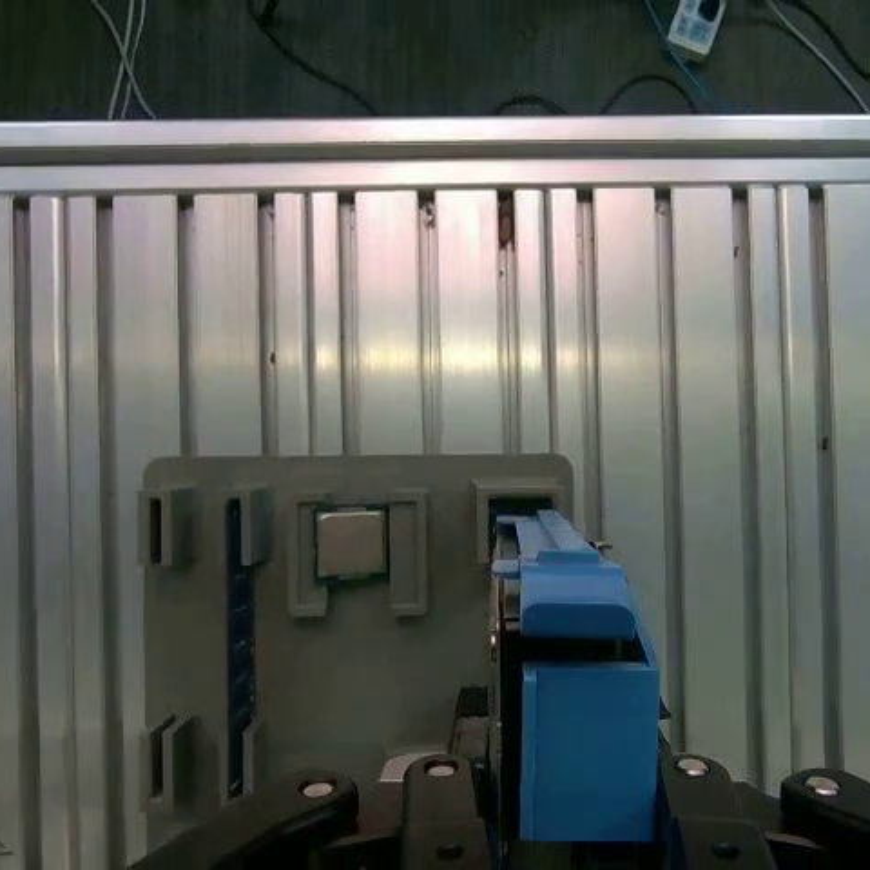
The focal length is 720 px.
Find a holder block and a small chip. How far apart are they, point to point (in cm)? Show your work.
Holder block: at (357, 689), depth ≈ 34.7 cm
Small chip: at (350, 541), depth ≈ 34.0 cm
Offset in the image plane ≈ 7.3 cm
Depth offset = 34.7 − 34.0 = 0.7 cm
Distance = √(offset in the image plane² + depth offset²) = √(7.3² + 0.7²) = 7.3 cm
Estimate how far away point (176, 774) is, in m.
0.32
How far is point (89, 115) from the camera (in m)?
1.19
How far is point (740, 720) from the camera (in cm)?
36.2
